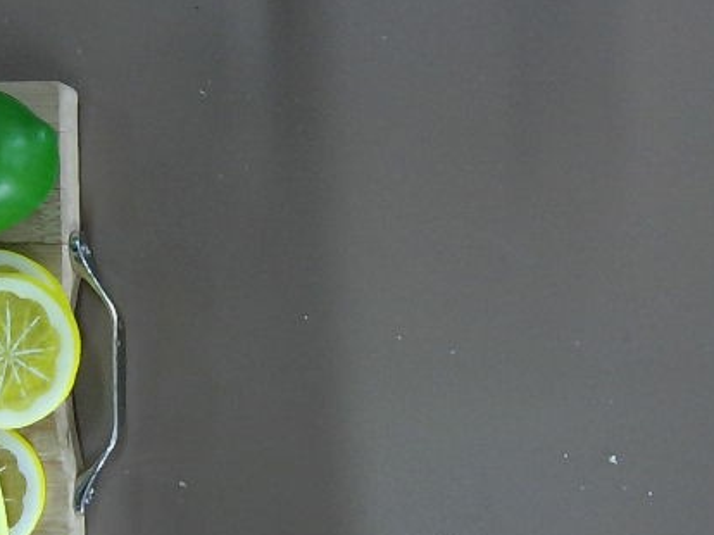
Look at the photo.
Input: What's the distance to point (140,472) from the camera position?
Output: 13.1 inches.
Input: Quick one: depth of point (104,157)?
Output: 13.0 inches.
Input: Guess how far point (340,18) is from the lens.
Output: 12.6 inches.
